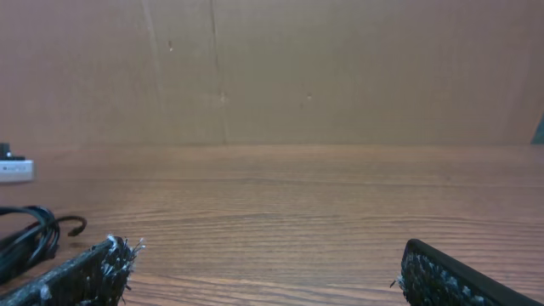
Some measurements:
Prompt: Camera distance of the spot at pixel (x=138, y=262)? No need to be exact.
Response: 13 in, roughly.

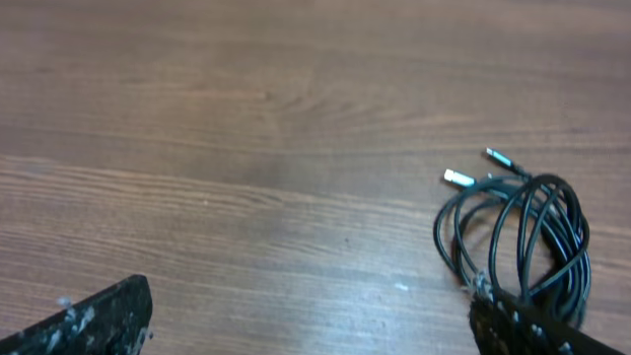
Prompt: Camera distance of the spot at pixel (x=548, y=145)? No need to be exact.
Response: 14 in, roughly.

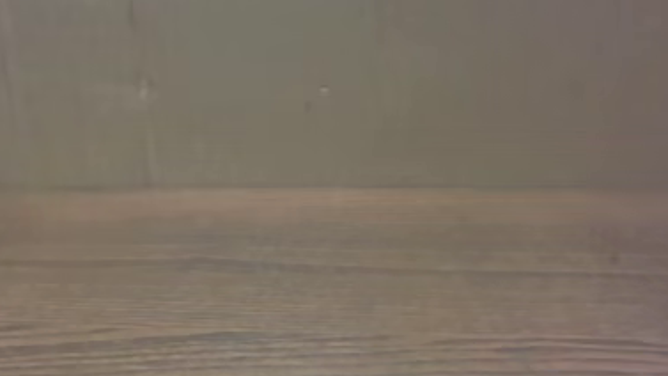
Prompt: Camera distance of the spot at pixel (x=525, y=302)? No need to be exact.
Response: 18 in, roughly.

